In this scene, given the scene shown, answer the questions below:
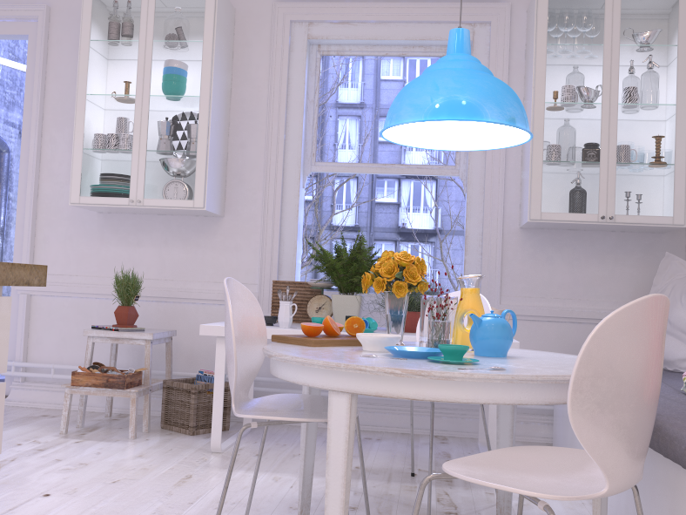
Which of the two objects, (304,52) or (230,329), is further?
(304,52)

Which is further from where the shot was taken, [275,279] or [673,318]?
[275,279]

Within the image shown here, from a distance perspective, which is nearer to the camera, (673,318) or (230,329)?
(230,329)

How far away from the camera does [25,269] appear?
154cm

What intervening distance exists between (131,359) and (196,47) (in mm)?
1938

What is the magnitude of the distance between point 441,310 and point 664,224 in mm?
2012

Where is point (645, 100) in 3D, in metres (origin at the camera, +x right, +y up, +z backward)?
(1.62, 0.84, -4.14)

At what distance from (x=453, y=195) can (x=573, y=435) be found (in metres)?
4.50

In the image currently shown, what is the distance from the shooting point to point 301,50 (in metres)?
4.81

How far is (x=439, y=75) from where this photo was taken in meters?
2.73

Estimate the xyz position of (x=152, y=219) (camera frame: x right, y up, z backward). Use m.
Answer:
(-1.19, 0.24, -4.83)

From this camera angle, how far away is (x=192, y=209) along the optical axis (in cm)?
440

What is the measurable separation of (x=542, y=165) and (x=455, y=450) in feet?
5.24

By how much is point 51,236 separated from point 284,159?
5.13 ft

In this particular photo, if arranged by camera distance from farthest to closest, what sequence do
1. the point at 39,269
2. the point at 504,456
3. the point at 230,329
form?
the point at 230,329 → the point at 504,456 → the point at 39,269

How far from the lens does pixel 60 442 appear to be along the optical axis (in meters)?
3.83

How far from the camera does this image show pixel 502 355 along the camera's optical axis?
8.08 feet

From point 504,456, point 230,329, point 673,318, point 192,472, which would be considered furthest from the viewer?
point 673,318

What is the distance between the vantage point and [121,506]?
280 centimetres

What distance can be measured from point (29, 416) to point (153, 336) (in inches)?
38.6

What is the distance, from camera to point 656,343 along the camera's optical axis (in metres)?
1.59

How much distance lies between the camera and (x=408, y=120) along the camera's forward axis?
2702mm

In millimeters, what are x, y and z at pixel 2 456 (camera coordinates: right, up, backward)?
(-1536, -894, -3481)
